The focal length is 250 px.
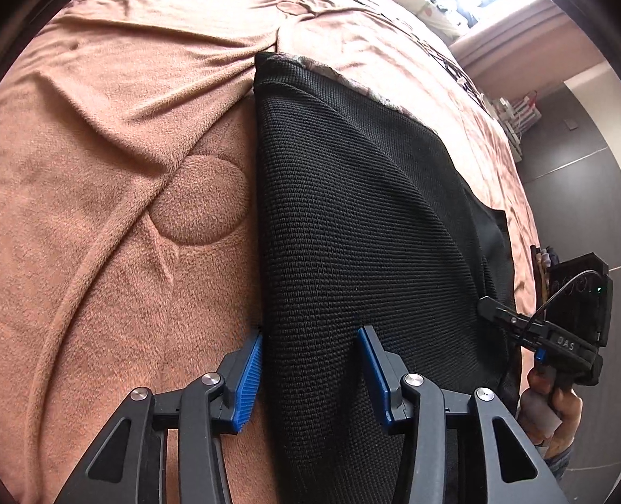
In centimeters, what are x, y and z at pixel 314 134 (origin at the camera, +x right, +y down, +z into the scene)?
(0.2, -6.7, 13.1)

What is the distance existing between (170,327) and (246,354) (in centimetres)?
4.0

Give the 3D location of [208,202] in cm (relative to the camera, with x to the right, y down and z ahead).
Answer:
(-5.2, -2.6, 11.9)

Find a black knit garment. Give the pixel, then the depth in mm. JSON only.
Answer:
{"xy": [369, 228], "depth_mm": 130}

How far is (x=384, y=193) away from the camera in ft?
0.463

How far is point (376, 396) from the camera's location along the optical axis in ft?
0.250

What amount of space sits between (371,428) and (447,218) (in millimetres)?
151

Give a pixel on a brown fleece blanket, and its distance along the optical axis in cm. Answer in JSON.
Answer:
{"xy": [105, 188], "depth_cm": 9.2}

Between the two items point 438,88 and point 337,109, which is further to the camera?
point 438,88

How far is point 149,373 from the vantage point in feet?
0.273

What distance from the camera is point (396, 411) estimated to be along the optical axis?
63 mm

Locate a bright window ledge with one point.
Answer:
(511, 34)

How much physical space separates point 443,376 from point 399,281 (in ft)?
0.247

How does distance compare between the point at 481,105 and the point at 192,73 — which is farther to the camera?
the point at 481,105

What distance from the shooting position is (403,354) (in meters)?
0.122

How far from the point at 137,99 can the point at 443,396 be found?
0.713ft

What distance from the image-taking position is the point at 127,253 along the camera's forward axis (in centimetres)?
9.3

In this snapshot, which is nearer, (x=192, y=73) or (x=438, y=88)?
(x=192, y=73)

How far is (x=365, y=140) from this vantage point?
0.145 m

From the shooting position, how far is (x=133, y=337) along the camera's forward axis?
85mm
